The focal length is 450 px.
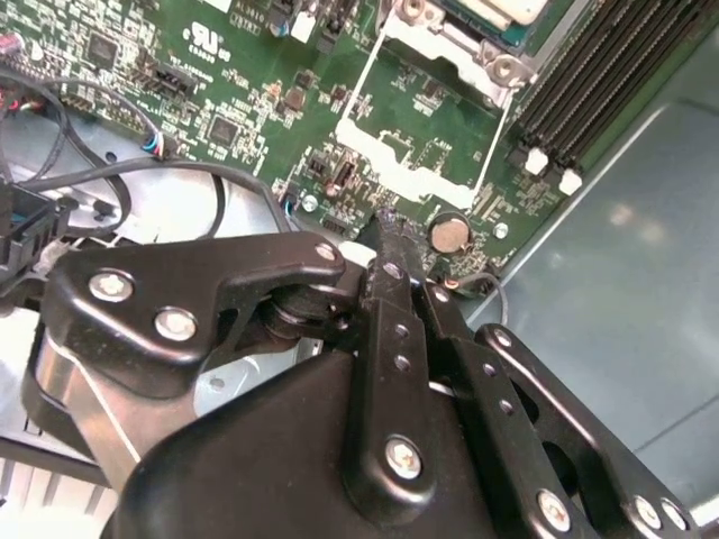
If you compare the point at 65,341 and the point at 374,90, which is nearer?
the point at 65,341

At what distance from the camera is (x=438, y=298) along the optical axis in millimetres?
132

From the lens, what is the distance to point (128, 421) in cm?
6.2

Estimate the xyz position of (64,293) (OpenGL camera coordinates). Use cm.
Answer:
(-4.2, -0.4, -6.4)

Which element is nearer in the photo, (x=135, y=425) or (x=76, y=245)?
(x=135, y=425)

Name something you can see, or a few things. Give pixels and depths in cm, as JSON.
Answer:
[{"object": "cpu cover", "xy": [455, 38], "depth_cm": 17.9}]

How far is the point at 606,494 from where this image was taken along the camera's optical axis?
0.278 ft

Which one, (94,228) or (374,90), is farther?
(94,228)

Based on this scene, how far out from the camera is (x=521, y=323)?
0.718ft

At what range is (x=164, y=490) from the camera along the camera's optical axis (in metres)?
0.050

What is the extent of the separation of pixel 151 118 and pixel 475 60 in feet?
0.483

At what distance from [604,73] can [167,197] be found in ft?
0.722

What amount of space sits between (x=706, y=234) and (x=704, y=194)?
0.017m

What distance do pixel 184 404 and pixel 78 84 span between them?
0.630ft

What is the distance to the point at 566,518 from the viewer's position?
66mm

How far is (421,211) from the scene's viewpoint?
230 mm

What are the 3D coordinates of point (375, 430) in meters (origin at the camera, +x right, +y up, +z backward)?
(0.003, -0.024, -0.064)

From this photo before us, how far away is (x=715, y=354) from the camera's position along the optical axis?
0.132 metres
